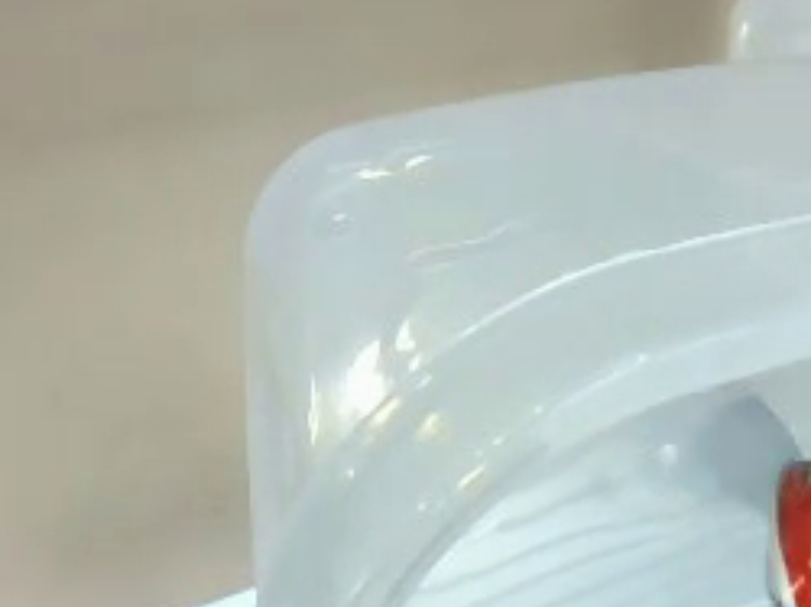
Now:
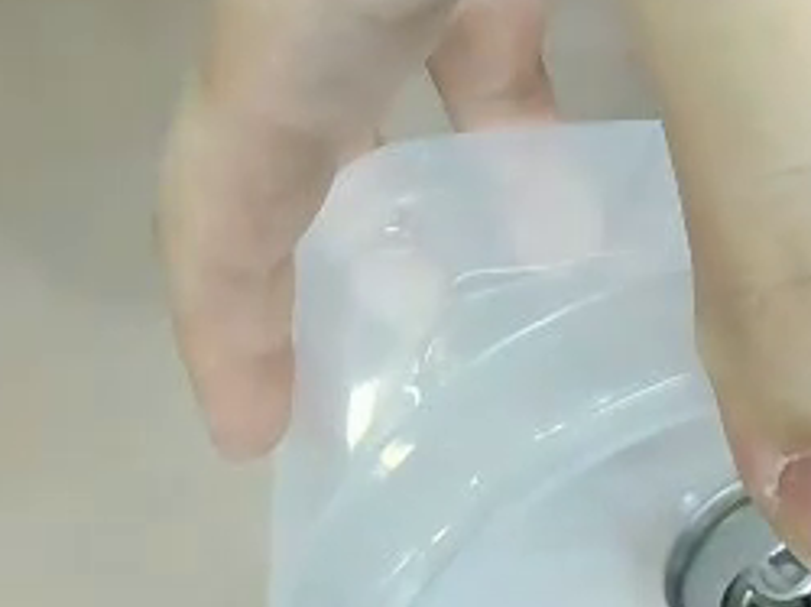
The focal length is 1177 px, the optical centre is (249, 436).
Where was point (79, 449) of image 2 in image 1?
out of view
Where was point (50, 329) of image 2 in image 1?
out of view
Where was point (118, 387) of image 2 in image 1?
out of view
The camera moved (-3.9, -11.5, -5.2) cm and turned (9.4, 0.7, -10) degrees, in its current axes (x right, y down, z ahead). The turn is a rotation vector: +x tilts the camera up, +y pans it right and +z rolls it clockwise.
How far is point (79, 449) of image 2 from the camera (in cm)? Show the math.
In image 1: out of view, so can't triangulate
Estimated depth: about 33.2 cm
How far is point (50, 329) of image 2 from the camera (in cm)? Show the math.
In image 1: out of view, so can't triangulate
Estimated depth: about 31.3 cm
